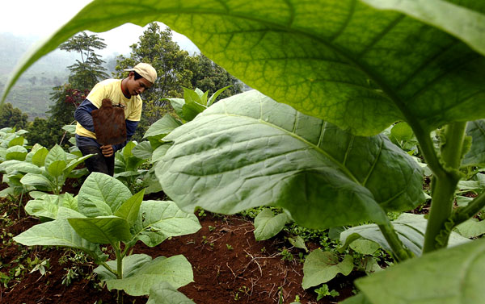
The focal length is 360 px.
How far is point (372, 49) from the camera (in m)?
0.892
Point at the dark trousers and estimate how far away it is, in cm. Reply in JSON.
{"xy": [98, 160], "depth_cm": 318.1}
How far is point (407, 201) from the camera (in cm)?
108.6
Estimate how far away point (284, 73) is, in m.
0.966
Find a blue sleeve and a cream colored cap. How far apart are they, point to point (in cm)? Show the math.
Blue sleeve: pixel (86, 114), depth ≈ 320.5 cm
Cream colored cap: pixel (145, 71), depth ≈ 329.4 cm
Difference in the image plane ≈ 65.0 cm
Depth difference = 329.4 − 320.5 = 8.9 cm
Distance = √(difference in the image plane² + depth difference²) = √(65.0² + 8.9²) = 65.6 cm
